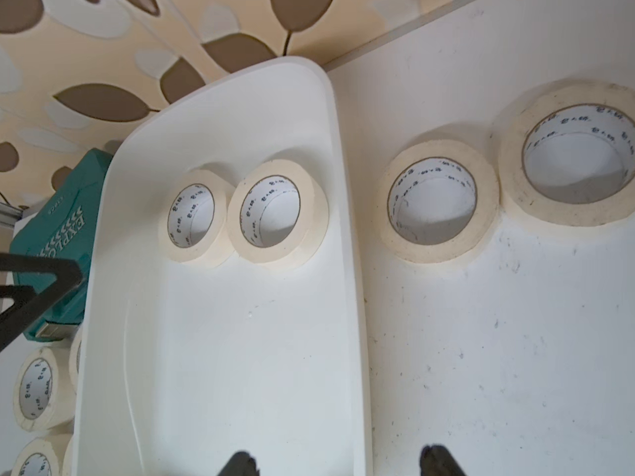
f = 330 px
From the camera's view, would pushing the art tape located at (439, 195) on its left side make it slide toward the roll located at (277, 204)?
Answer: no
For someone facing the camera, would it be right to tell them the art tape is on their left compared to the roll?
Answer: yes
